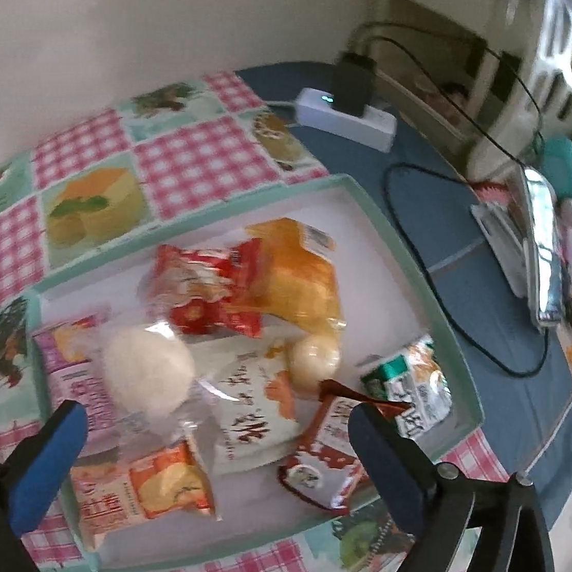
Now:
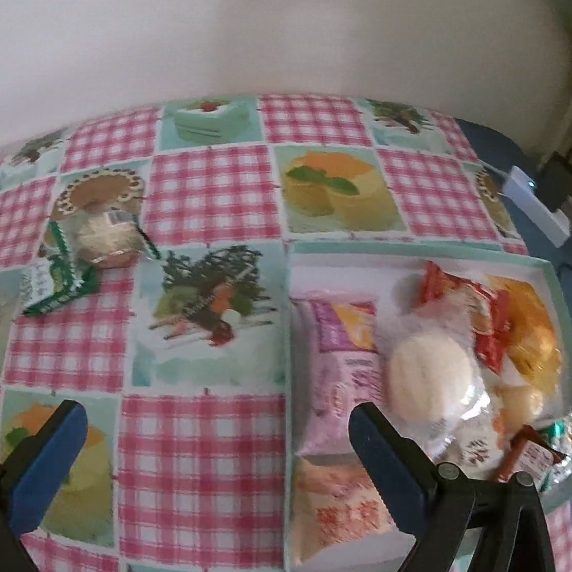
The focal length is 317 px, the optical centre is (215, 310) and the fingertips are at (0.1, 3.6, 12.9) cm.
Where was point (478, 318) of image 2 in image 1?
[199, 288]
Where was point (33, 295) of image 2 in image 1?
out of view
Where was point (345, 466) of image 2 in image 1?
[99, 465]
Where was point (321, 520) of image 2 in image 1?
[83, 513]
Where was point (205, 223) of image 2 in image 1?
out of view
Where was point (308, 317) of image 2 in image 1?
[39, 348]
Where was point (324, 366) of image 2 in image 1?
[51, 386]
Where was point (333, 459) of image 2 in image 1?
[88, 460]
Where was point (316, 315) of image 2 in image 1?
[41, 345]
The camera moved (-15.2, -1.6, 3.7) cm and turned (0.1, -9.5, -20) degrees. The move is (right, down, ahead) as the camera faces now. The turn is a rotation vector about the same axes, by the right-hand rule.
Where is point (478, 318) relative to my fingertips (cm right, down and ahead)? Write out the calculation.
Same point in image 1: (199, 288)
Lens distortion: too large to triangulate
Depth by eye ≈ 16.2 cm
Right of the camera ≈ 18.1 cm
Down from the camera ≈ 0.6 cm
Offset = (right, down, depth) − fingertips = (18.1, 0.6, 16.2) − (0.1, 3.6, 12.9) = (18.0, -3.0, 3.3) cm
Between the fingers? no
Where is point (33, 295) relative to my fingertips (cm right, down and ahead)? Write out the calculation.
Same point in image 1: out of view, so can't triangulate
Depth by eye ≈ 23.6 cm
Right of the camera ≈ -15.4 cm
Down from the camera ≈ -1.3 cm
Offset = (right, down, depth) − fingertips = (-15.4, -1.3, 23.6) − (0.1, 3.6, 12.9) = (-15.5, -4.9, 10.7) cm
Between the fingers? no
